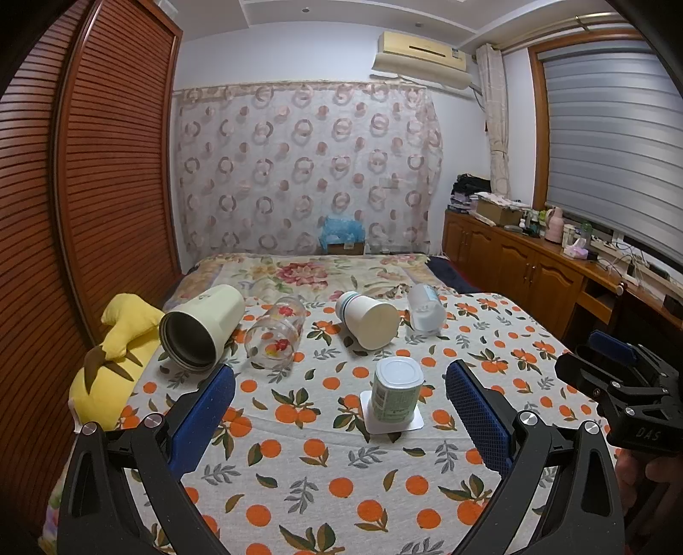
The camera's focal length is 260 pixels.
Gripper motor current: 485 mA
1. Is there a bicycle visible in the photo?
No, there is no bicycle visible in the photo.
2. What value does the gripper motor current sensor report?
The gripper motor current sensor reports 485 mA.
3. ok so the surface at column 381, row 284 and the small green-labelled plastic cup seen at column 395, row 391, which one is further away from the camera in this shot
surface at column 381, row 284
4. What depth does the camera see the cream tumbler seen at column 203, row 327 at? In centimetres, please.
27.2
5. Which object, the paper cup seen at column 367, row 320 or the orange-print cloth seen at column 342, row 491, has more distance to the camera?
paper cup
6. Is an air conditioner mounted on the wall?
Yes, an air conditioner is mounted high on the wall.
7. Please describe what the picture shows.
The picture shows a bedroom in which several cups and containers rest on an orange-patterned cloth over a bed, with gripper jaws in the foreground, a yellow plush toy to the left and wooden cabinets to the right.
